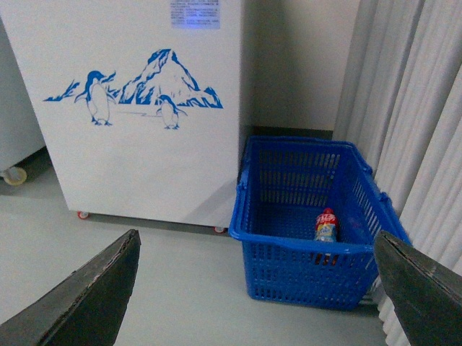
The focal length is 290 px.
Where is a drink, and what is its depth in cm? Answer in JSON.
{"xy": [328, 225], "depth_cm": 81.7}
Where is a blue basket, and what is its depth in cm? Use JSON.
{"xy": [289, 267], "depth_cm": 61.3}
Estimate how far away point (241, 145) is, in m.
0.771
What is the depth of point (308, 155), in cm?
88.2
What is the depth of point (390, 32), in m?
0.634
